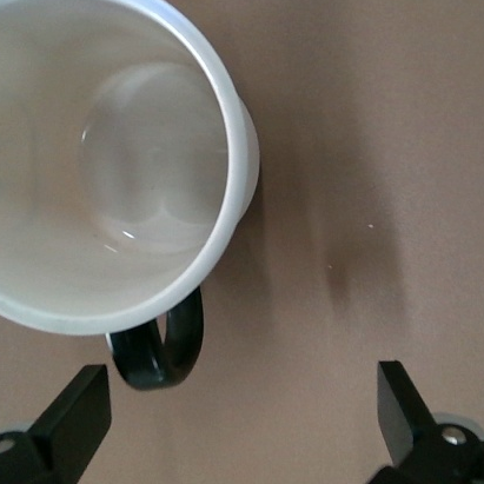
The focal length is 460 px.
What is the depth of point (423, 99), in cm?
19.7
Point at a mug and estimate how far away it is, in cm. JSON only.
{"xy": [77, 136], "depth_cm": 20.7}
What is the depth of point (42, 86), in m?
0.171
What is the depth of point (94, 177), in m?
0.208
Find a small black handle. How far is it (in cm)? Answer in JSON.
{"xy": [150, 363], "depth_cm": 14.3}
